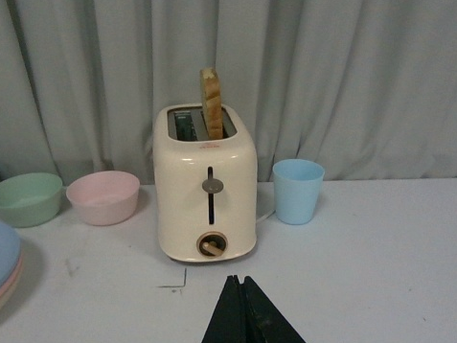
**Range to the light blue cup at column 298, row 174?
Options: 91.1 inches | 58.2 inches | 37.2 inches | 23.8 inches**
23.8 inches

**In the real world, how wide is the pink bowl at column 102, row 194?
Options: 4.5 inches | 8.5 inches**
4.5 inches

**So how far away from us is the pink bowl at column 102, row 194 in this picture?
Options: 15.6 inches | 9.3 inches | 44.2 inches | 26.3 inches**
26.3 inches

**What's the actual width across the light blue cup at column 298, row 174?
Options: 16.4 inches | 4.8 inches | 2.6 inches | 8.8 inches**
2.6 inches

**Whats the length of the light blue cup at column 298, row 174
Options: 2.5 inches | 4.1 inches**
4.1 inches

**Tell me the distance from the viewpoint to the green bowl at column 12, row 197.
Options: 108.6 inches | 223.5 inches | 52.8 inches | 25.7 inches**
25.7 inches

